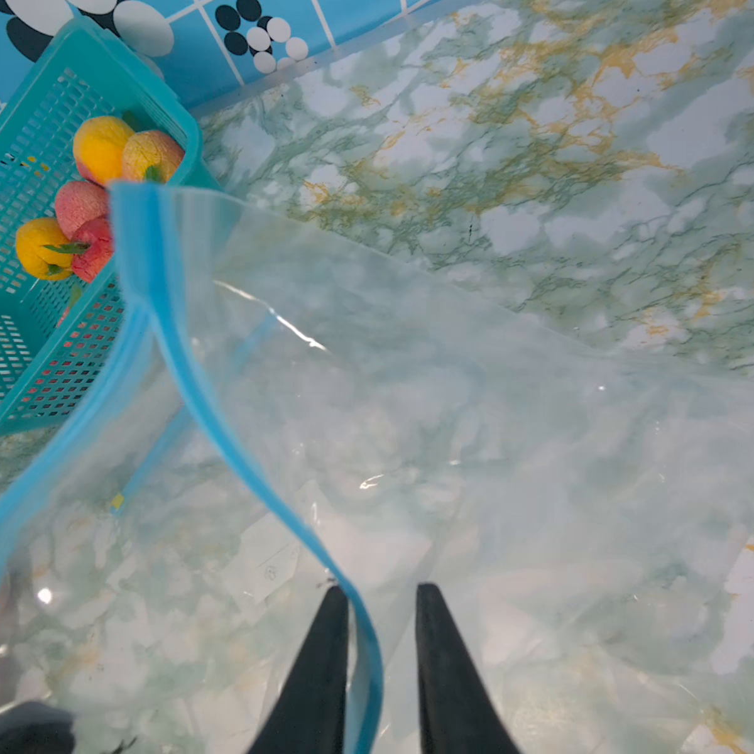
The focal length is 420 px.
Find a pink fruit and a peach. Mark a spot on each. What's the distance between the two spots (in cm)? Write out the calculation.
Pink fruit: pixel (79, 205), depth ≈ 44.9 cm
Peach: pixel (100, 137), depth ≈ 44.0 cm
Offset across the image ≈ 7.0 cm
Depth offset = 44.9 - 44.0 = 0.9 cm
Distance = √(offset across the image² + depth offset²) = √(7.0² + 0.9²) = 7.1 cm
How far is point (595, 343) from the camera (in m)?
0.314
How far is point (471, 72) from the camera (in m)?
0.387
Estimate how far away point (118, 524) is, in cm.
41.8
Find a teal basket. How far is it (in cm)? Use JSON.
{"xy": [8, 367], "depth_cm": 46.6}
